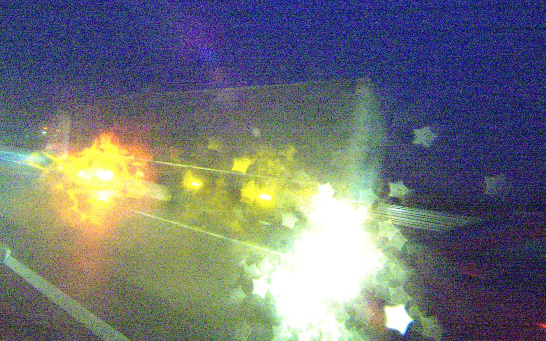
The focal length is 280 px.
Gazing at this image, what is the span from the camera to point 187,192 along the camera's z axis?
9.12 metres

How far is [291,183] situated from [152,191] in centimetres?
552

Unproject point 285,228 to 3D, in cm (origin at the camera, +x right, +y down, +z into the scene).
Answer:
(29, 122, 711)

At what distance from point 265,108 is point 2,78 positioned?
51398 mm

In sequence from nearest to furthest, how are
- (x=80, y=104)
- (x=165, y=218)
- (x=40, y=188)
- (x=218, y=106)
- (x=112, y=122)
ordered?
(x=165, y=218), (x=218, y=106), (x=40, y=188), (x=112, y=122), (x=80, y=104)

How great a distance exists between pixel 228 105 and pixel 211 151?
4.68ft

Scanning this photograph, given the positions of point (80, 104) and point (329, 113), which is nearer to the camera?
point (329, 113)

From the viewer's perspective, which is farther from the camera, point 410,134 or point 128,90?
point 128,90

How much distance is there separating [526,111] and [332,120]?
5460 millimetres

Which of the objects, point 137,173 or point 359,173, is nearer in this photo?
point 359,173

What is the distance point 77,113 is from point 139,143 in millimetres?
5436

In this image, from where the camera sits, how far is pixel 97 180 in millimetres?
12241

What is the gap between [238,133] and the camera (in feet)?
26.9

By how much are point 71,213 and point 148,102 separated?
5.06 metres

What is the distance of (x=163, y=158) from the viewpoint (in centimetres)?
984

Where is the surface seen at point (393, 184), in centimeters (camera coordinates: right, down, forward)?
(266, 14, 624)

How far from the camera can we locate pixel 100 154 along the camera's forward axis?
12.0 metres

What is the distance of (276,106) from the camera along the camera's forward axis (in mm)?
7625

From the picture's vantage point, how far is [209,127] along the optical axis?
8.84m

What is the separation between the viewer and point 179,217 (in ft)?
27.1

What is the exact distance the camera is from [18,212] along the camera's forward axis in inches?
248

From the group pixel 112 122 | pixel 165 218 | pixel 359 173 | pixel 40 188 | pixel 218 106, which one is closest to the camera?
pixel 359 173

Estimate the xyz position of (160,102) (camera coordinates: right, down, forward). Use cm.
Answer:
(-411, -263, 1018)
